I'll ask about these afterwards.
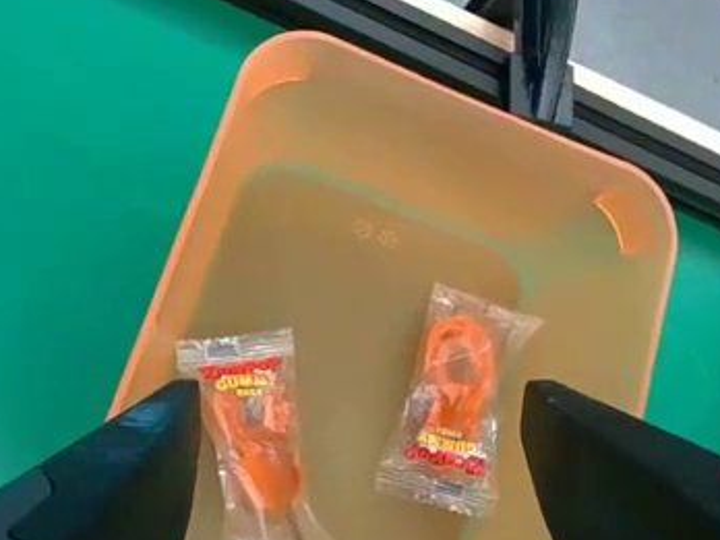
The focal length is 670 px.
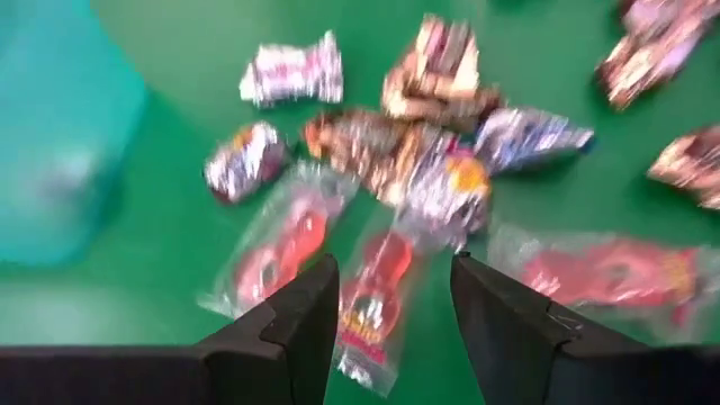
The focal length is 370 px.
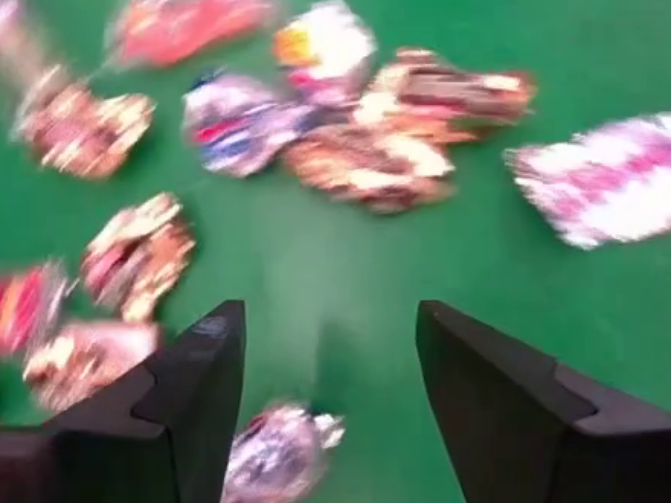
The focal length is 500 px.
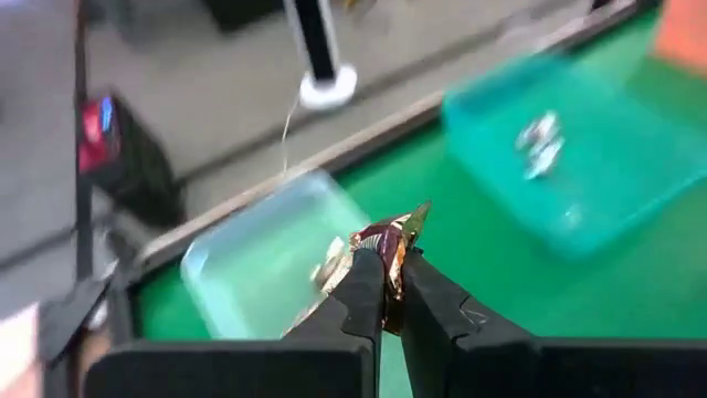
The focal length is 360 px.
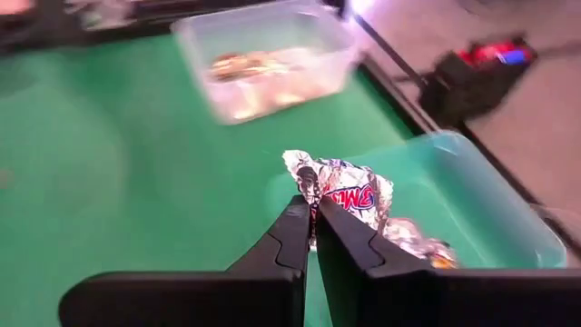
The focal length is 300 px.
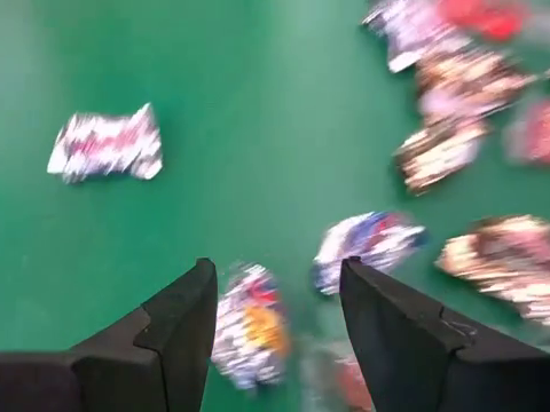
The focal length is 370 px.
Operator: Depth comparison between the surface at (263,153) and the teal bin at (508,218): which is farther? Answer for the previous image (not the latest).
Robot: The surface at (263,153).
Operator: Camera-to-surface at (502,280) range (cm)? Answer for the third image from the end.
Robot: ~29.5 cm.
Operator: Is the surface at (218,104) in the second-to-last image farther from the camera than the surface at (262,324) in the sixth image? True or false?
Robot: True.
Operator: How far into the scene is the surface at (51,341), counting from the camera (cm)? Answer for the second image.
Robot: ~15.5 cm.
